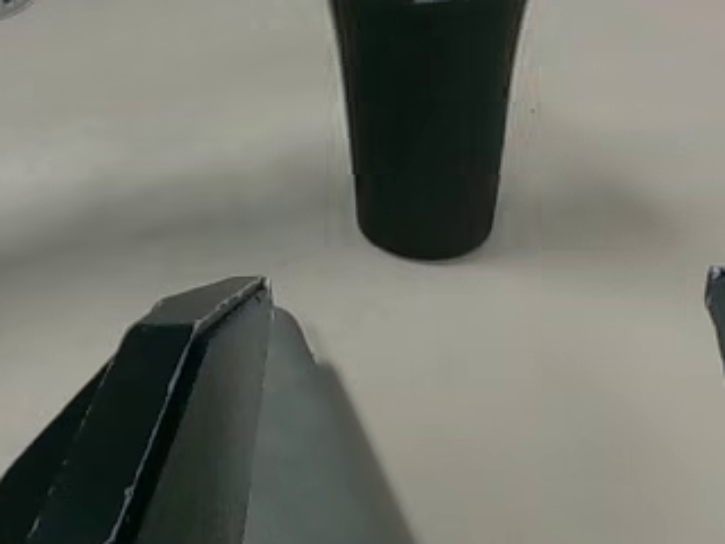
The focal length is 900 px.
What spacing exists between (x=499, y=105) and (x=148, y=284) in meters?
0.14

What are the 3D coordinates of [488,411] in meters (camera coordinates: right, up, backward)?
(0.040, -0.044, -0.286)

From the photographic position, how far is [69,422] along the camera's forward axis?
0.07m

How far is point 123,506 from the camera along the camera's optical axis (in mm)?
64

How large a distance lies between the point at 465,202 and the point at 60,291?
0.15 meters

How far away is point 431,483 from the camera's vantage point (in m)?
0.26

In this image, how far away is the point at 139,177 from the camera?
0.39 meters

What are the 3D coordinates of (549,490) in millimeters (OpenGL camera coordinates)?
(54, -63, -261)

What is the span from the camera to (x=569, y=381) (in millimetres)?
300

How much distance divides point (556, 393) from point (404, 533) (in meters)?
0.08

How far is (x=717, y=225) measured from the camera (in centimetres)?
38.9

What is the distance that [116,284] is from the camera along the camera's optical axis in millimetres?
330

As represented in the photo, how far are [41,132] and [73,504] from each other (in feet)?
1.28

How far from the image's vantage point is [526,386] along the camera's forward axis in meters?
0.30

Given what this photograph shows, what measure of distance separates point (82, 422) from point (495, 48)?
0.25 meters

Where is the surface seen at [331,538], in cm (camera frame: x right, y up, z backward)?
(-0.8, -6.9, -23.8)

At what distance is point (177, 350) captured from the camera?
7.7cm
